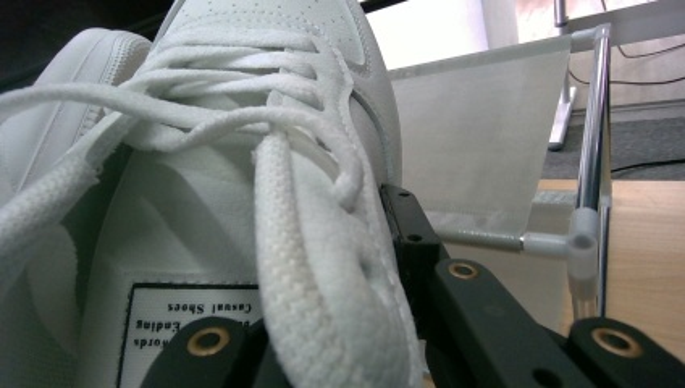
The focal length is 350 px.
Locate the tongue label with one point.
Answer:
(189, 312)

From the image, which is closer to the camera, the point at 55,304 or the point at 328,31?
the point at 55,304

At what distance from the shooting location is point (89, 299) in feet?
0.301

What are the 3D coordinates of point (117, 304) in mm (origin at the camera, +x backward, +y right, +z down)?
(-89, -57, 28)

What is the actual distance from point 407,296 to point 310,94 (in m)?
0.057

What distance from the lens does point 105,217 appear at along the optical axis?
97mm

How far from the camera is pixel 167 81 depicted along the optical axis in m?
0.095

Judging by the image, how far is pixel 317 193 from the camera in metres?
0.073

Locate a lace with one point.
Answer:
(283, 257)

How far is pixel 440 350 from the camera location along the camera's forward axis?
72 millimetres

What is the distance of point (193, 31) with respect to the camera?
0.114 metres

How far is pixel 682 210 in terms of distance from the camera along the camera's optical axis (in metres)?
0.360

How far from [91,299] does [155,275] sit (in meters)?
0.019

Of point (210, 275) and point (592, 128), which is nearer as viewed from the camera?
point (210, 275)

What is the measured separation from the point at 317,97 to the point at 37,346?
9.3cm

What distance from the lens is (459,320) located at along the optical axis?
2.45 inches

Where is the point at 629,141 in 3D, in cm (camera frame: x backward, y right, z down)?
(-132.7, 109.5, -19.8)

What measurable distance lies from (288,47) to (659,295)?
379mm

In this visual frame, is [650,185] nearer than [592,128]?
No
